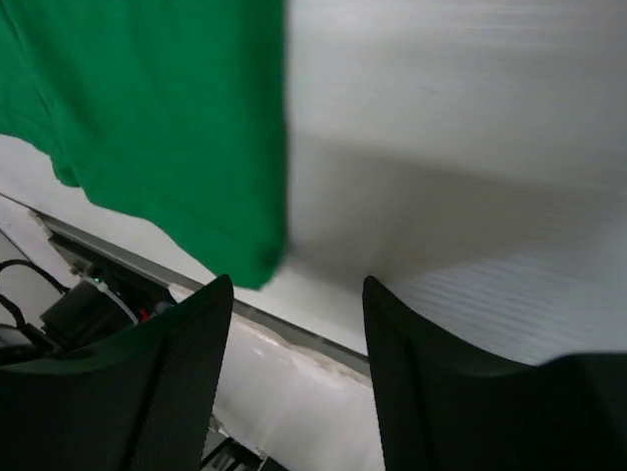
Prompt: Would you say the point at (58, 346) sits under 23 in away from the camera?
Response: Yes.

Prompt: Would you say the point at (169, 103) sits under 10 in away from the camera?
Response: Yes.

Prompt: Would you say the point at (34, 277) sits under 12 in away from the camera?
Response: No.

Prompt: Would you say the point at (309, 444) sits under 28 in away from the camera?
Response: Yes.

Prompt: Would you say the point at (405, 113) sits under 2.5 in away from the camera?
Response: No.

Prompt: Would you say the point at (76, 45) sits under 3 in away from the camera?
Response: No.

